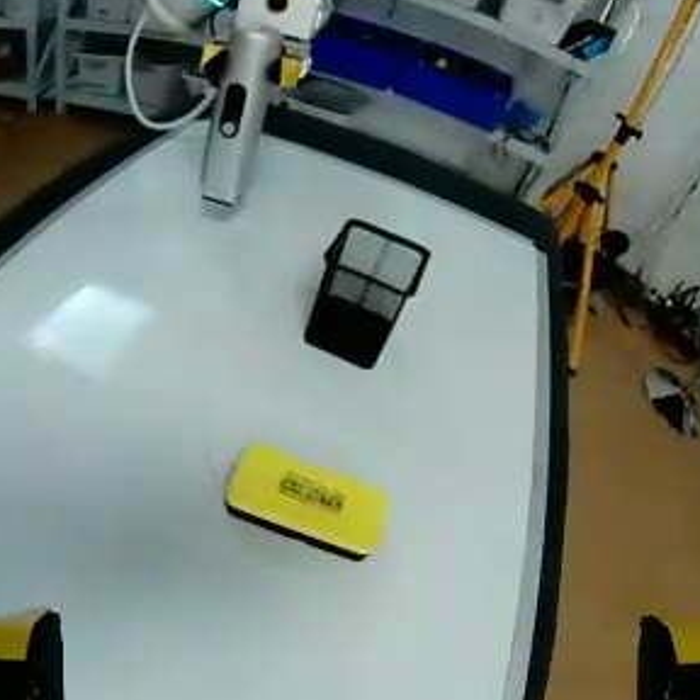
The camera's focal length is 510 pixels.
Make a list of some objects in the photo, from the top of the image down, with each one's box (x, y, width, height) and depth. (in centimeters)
- gray storage bin: [70, 51, 54, 46], 196.5 cm
- blue storage bin: [394, 51, 119, 80], 158.5 cm
- black mesh pen holder: [304, 219, 126, 150], 44.8 cm
- yellow whiteboard eraser: [226, 445, 163, 114], 34.4 cm

